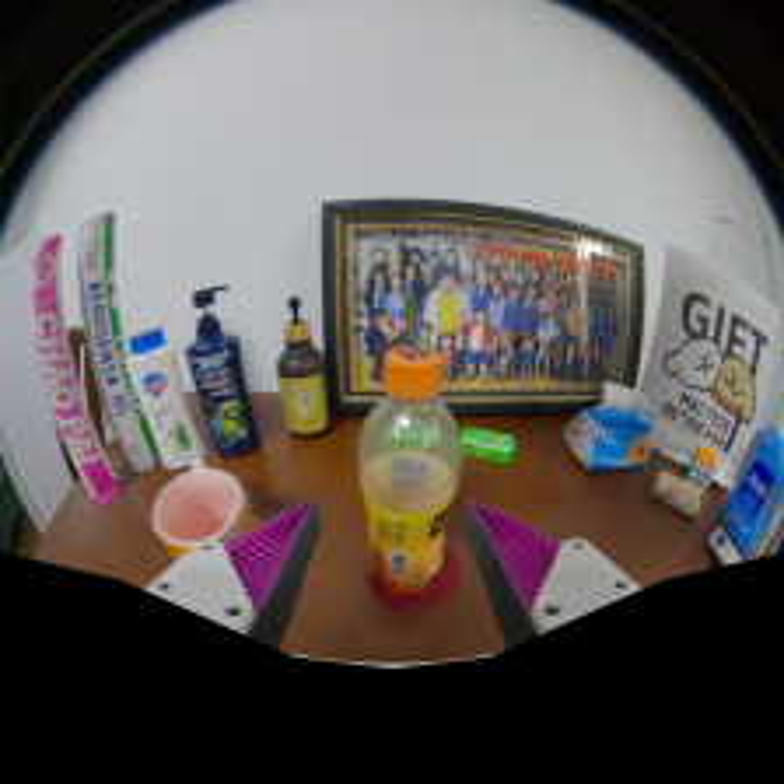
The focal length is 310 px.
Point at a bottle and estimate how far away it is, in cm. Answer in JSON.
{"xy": [411, 446], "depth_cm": 15.8}
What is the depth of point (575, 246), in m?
0.427
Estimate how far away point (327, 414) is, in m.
0.457
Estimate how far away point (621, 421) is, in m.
0.345
